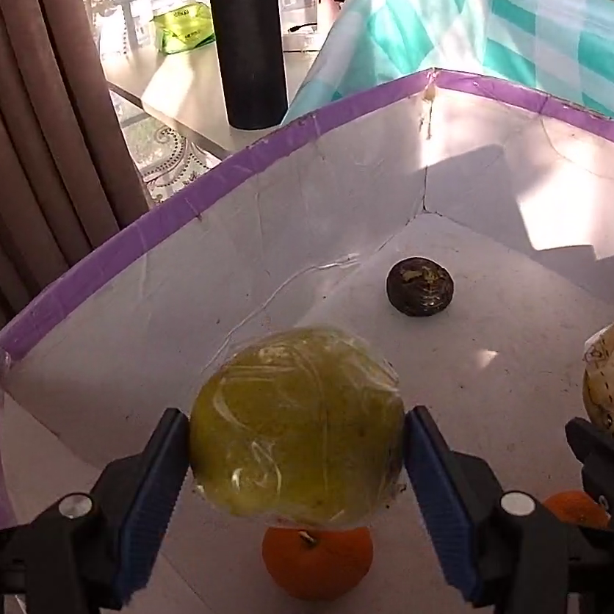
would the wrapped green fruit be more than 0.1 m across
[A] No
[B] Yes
A
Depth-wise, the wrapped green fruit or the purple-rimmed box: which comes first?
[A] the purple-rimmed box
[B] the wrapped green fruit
B
